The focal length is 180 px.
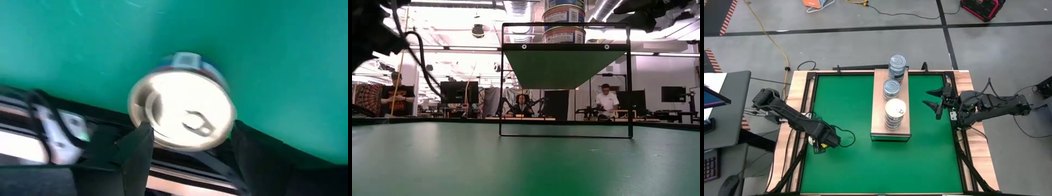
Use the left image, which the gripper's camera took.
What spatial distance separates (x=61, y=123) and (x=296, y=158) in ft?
0.777

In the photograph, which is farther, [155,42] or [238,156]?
[155,42]

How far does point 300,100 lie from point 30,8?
275 mm

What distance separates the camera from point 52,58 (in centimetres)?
19.0

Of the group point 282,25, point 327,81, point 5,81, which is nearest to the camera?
point 282,25

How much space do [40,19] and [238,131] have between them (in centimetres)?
19.8

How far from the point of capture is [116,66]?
0.608ft

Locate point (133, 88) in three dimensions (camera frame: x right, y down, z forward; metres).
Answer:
(-0.049, -0.013, 0.202)

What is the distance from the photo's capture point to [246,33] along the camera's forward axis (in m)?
0.147

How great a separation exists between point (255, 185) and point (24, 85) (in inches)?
10.86

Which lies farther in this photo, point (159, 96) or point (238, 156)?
point (159, 96)

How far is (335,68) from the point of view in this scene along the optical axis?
155mm

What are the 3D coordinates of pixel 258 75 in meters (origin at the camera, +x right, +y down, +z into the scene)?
(0.081, -0.024, 0.170)

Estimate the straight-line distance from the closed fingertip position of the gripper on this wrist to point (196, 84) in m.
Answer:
0.038

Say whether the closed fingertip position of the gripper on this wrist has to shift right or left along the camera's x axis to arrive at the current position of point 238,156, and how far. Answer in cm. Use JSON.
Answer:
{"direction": "right", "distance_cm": 2.4}

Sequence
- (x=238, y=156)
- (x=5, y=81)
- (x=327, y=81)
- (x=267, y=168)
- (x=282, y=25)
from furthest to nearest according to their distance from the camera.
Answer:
(x=5, y=81) → (x=327, y=81) → (x=282, y=25) → (x=238, y=156) → (x=267, y=168)

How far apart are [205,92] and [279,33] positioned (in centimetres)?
8.1

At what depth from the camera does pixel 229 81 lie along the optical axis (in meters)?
0.177

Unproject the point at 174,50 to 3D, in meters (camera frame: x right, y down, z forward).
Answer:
(-0.001, -0.046, 0.166)

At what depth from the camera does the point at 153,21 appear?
152mm

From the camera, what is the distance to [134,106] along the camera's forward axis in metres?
0.151

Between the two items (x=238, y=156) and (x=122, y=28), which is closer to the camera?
(x=238, y=156)

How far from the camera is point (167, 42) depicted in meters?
0.162

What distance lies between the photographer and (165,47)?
165 mm

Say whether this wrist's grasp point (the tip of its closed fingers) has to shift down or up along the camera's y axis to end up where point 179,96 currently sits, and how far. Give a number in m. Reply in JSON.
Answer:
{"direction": "up", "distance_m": 0.022}

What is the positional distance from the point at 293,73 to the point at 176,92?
0.114m

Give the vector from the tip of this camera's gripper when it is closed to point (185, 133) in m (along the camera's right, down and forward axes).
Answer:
(-0.002, 0.011, 0.047)
